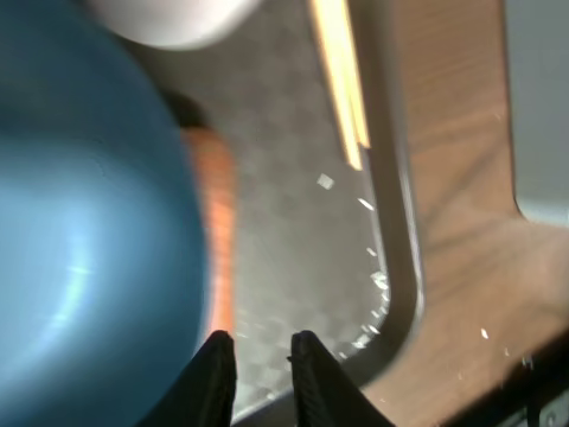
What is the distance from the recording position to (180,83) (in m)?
0.148

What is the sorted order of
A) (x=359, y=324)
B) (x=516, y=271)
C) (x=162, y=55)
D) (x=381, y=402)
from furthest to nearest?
1. (x=516, y=271)
2. (x=381, y=402)
3. (x=359, y=324)
4. (x=162, y=55)

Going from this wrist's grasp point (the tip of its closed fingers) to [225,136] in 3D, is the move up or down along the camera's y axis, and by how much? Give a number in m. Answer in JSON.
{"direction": "up", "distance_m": 0.066}

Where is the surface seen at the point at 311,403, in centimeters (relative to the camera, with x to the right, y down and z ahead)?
(0.5, 3.3, 6.7)

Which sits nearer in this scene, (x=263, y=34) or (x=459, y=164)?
(x=263, y=34)

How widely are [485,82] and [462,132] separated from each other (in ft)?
0.096

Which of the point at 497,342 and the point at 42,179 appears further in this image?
the point at 497,342

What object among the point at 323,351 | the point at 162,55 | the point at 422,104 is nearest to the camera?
the point at 323,351

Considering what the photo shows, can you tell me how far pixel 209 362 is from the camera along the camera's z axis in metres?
0.074

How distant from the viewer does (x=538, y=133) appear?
0.224 metres

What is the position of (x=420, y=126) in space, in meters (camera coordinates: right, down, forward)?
(0.071, -0.046, 0.207)

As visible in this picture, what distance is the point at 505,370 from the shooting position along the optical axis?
307 millimetres

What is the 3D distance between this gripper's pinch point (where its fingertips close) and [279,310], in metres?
0.104

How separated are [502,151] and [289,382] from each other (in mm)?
185

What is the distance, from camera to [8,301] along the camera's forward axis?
13.5cm

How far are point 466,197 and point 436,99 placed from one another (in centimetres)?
6.5

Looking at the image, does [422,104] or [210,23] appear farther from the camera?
[422,104]

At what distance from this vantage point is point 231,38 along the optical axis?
5.97 inches

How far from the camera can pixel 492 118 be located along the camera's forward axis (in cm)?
22.8

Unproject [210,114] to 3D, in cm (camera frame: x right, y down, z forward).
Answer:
(-3.1, -4.0, 15.6)

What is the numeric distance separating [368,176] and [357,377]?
11.5 centimetres

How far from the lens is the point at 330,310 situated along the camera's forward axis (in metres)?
0.212

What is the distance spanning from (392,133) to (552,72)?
3.68 inches

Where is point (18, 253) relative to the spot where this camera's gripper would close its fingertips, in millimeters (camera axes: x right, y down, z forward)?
(-89, -19, 38)

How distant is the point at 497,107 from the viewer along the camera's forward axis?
227mm

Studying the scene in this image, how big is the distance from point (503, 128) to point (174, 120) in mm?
191

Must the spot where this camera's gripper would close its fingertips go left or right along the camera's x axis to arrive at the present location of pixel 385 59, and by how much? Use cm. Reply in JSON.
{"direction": "right", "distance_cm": 5.3}
